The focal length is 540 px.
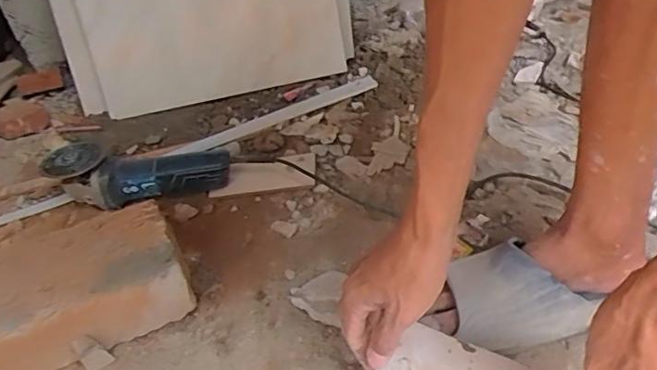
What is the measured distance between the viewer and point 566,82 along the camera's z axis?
1.080 m

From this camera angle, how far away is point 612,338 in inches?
13.47

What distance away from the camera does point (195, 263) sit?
0.751 meters

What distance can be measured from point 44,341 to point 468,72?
1.763 ft

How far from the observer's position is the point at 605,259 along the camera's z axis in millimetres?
559

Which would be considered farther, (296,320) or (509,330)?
(296,320)

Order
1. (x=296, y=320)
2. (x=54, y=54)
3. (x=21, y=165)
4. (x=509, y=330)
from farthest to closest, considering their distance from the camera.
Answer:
(x=54, y=54) > (x=21, y=165) > (x=296, y=320) > (x=509, y=330)

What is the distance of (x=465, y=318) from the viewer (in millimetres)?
554

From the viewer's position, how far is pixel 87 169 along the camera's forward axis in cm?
83.5

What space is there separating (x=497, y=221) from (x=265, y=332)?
365 millimetres

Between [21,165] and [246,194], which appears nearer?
[246,194]

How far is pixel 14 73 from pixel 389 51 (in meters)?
0.896

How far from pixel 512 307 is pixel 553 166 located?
1.294 feet

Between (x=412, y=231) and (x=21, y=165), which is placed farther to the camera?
(x=21, y=165)

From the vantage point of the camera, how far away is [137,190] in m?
0.863

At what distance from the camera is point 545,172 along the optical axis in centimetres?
85.0

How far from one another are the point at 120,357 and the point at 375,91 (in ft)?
2.336

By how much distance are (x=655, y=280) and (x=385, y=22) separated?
1.170 m

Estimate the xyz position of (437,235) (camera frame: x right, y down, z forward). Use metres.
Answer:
(0.083, 0.038, 0.412)

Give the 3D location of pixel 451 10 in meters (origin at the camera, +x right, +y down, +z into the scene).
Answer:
(0.078, -0.110, 0.345)

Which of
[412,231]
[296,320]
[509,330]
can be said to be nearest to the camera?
[412,231]

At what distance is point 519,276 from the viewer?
555 mm

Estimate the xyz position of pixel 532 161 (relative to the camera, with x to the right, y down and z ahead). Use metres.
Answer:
(0.332, -0.038, 0.885)
